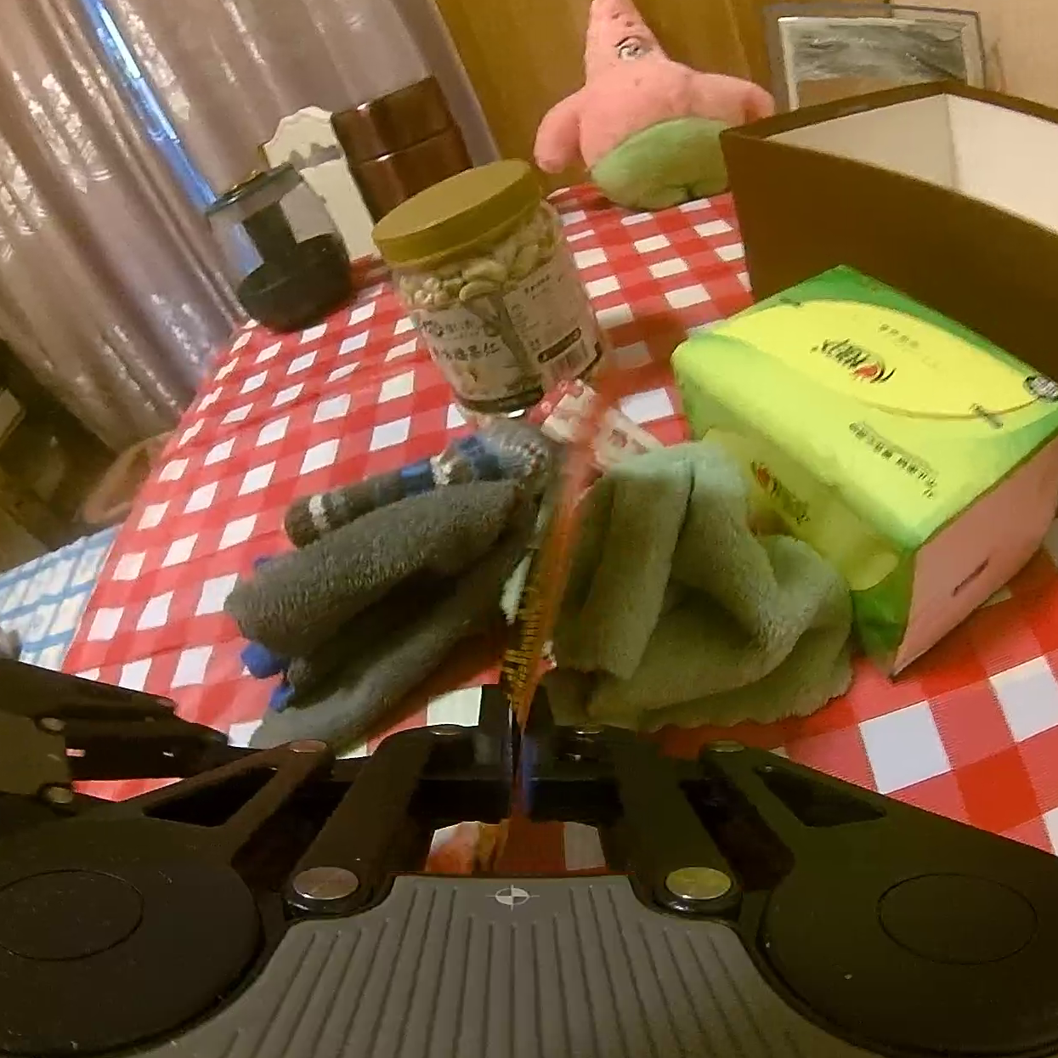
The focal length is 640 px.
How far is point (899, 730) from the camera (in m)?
0.181
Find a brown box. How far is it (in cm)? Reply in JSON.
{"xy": [939, 169], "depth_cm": 34.1}
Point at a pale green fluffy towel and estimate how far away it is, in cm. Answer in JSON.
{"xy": [689, 618], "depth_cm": 19.1}
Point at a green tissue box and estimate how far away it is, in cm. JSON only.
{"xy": [902, 445], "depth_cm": 15.5}
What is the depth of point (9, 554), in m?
1.623
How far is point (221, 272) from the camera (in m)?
1.495
